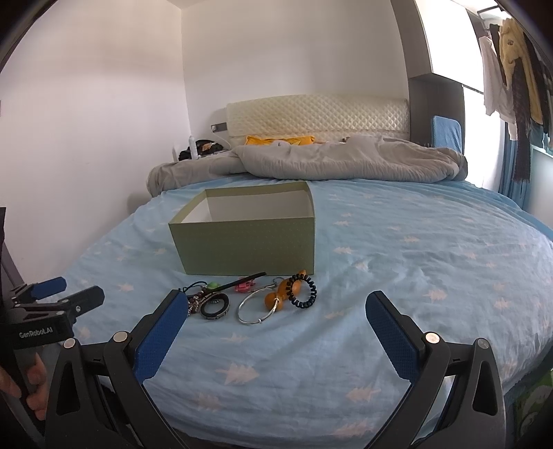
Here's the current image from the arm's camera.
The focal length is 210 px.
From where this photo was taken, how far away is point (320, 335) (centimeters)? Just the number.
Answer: 23.1
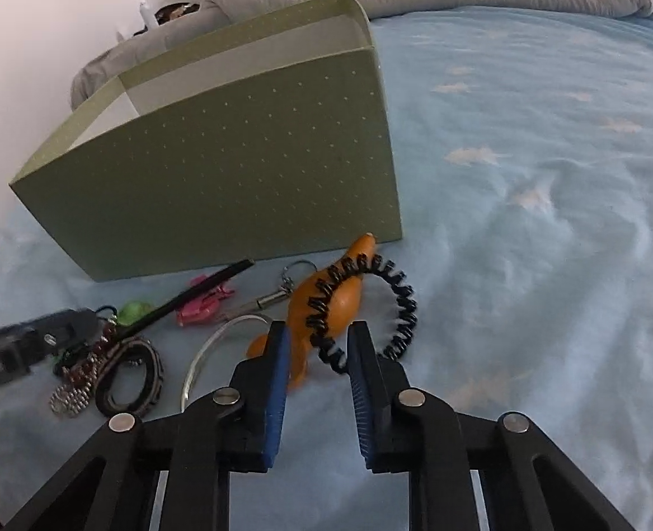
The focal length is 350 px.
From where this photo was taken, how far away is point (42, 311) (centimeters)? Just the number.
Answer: 22.4
